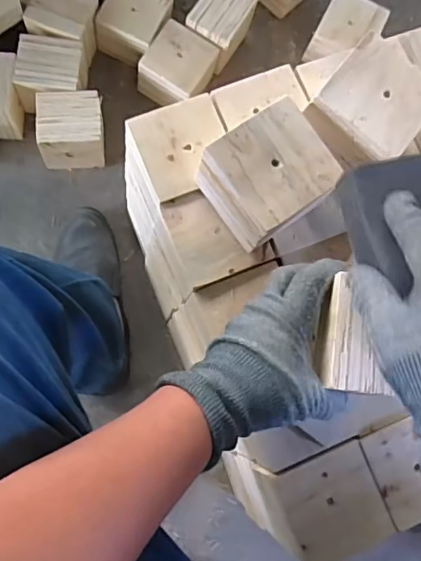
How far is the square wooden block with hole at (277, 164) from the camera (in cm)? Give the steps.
Edges: (215, 210), (318, 135)
Real size ~ 11.7 cm
Apparent size = sqrt((318 - 215)**2 + (210 - 135)**2) = 127 px
Focal length ~ 520 px
Depth = focal length * real size / apparent size = 520 * 11.7 / 127 = 47.9 cm
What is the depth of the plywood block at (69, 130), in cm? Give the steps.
Edges: (69, 91), (69, 170)
Real size ~ 12.0 cm
Apparent size = 170 - 91 = 79 px
Depth = focal length * real size / apparent size = 520 * 12.0 / 79 = 79.0 cm
